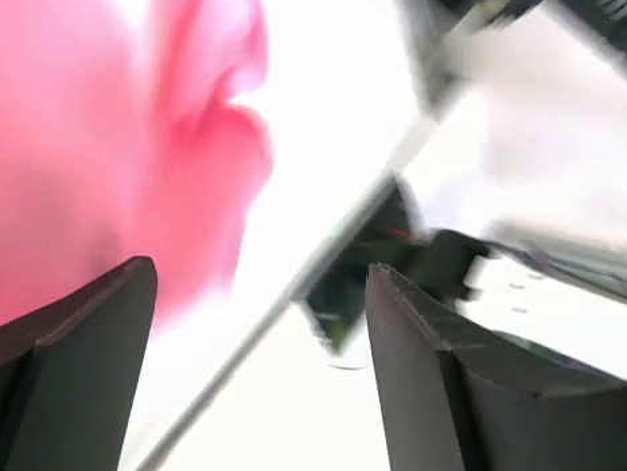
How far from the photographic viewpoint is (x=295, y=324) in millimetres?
551

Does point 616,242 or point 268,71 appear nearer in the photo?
point 268,71

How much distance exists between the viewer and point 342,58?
0.52m

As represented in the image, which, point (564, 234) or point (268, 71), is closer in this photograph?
point (268, 71)

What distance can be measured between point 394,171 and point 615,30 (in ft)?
1.36

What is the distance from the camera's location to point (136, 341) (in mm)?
132

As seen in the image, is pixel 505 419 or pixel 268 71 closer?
pixel 505 419

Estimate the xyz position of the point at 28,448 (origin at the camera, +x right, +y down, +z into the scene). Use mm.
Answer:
(-42, 31, 76)

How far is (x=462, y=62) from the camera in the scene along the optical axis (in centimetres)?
70.1

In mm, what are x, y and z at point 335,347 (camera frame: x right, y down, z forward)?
(24, 126, 604)

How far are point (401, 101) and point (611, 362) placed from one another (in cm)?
33.6

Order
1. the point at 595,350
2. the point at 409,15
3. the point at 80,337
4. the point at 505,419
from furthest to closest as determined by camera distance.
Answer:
the point at 409,15 > the point at 595,350 > the point at 80,337 > the point at 505,419

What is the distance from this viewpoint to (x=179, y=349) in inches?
17.82

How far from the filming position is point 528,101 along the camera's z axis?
27.25 inches

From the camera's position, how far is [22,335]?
8.6cm

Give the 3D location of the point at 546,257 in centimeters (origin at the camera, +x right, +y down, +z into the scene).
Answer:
(35.5, 3.3, 83.1)

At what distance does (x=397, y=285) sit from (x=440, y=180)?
0.61m

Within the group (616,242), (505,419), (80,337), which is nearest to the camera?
(505,419)

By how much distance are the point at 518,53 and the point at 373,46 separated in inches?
8.28

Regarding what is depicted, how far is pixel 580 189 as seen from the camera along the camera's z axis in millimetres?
746

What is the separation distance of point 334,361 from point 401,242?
0.16 meters

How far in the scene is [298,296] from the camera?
548 mm

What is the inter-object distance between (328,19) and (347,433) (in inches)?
19.15
